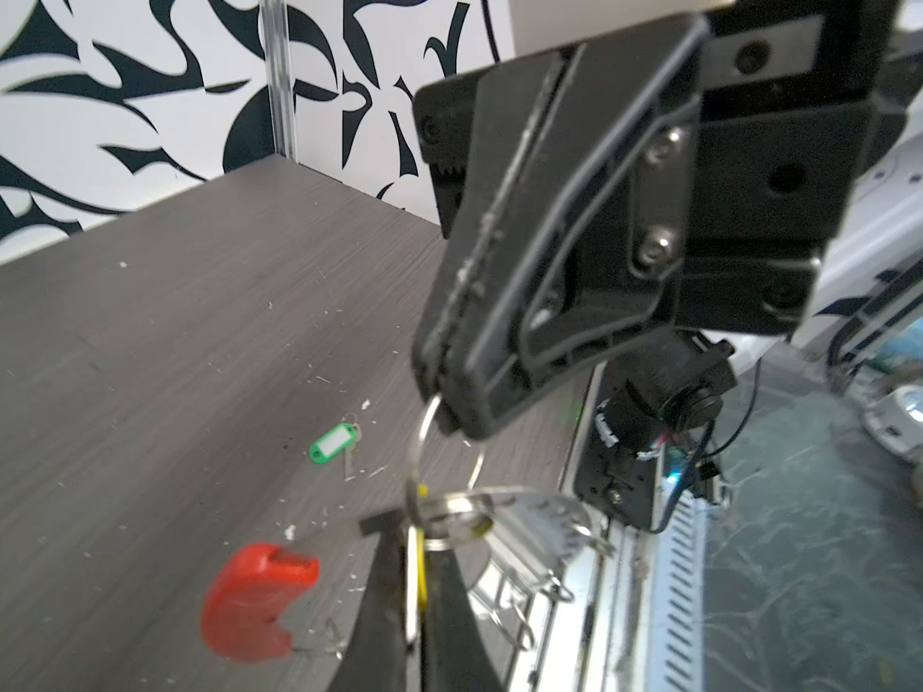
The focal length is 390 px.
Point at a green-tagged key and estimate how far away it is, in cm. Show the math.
Position in the image: (333, 443)
Edges: (312, 460), (358, 427)
Size in pixels = sqrt((358 - 312)^2 + (460 - 427)^2) = 57 px
True size: about 5.3 cm
Distance = focal length * true size / size in pixels = 390 * 5.3 / 57 = 36.3 cm
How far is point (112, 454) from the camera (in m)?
0.349
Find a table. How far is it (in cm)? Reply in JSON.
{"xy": [112, 390], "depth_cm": 39.4}
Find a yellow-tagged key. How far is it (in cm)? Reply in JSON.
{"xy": [421, 578], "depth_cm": 7.5}
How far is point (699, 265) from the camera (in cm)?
9.6
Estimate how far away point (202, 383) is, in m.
0.413
